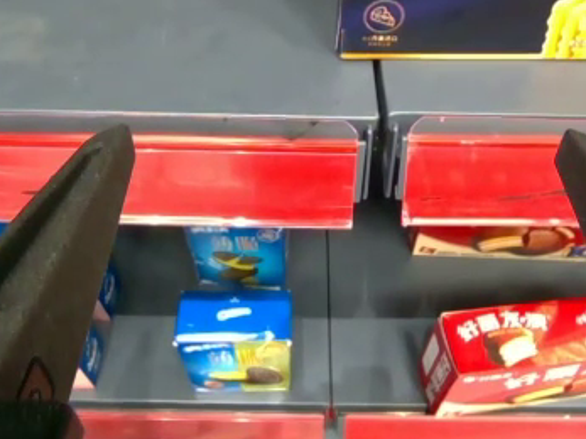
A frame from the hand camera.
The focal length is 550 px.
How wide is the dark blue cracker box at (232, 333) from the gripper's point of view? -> Around 0.093m.
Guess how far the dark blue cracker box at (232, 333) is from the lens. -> Around 0.444m.
